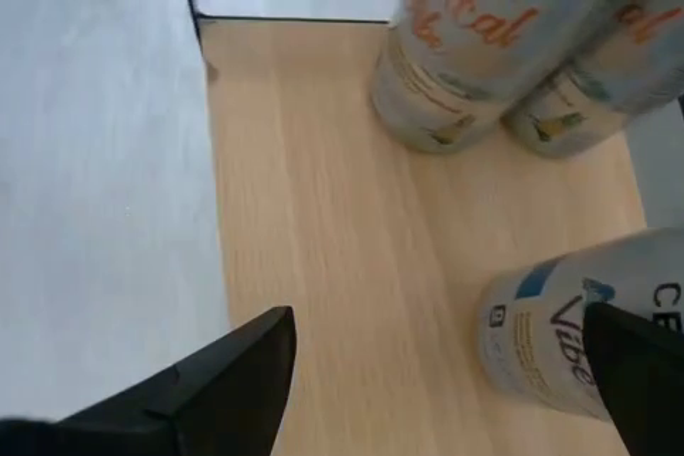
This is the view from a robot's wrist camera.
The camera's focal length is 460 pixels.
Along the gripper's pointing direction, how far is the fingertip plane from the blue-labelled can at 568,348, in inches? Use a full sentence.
Counting only the direction the gripper points, the blue-labelled can at 568,348 is ahead of the jaw tips by 0.6 in.
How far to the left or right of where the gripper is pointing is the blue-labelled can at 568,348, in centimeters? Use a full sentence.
The side-to-side move that centers the gripper on the blue-labelled can at 568,348 is 3.7 cm right.
